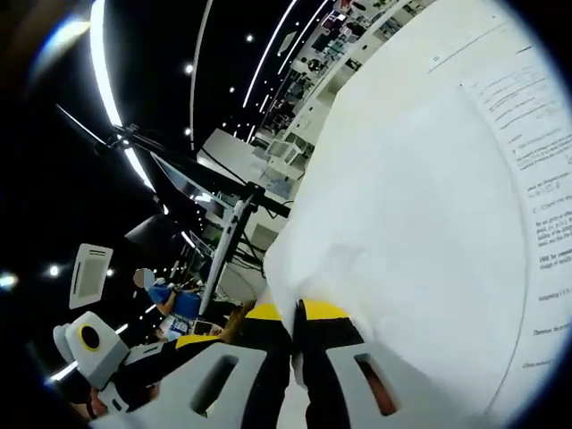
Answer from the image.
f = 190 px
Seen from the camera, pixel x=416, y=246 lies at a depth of 120 millimeters.
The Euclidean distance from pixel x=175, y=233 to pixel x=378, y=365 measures 1822 millimeters.
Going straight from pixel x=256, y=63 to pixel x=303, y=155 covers 3316 millimeters.
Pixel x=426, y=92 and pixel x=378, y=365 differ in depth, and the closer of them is pixel x=378, y=365.
